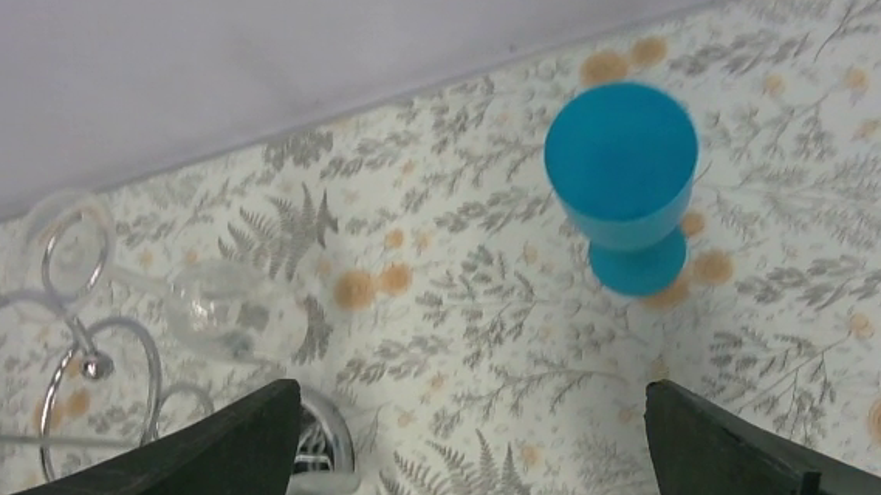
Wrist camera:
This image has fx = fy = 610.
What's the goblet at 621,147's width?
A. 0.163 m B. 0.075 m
B
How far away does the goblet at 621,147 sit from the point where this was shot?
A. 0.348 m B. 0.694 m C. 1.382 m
A
